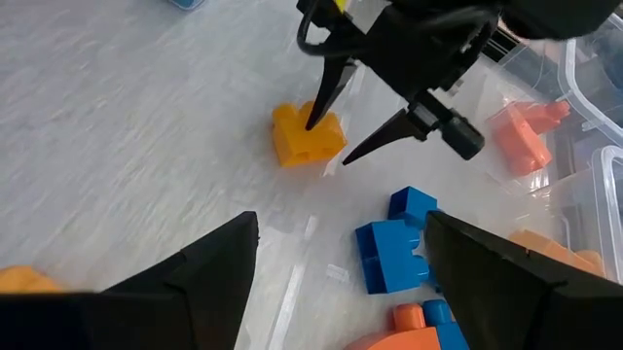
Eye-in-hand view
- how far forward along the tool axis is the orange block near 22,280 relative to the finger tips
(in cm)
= 6.1
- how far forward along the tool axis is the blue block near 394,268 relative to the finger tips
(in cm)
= 14.1
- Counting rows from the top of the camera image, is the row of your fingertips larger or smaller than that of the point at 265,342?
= smaller
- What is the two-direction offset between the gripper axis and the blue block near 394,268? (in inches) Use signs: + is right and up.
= [2.6, -4.9]
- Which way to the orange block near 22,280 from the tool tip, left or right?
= left
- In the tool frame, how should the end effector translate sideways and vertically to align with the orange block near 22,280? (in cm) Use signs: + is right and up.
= [-18.7, -7.3]
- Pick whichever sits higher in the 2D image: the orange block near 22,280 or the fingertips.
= the fingertips
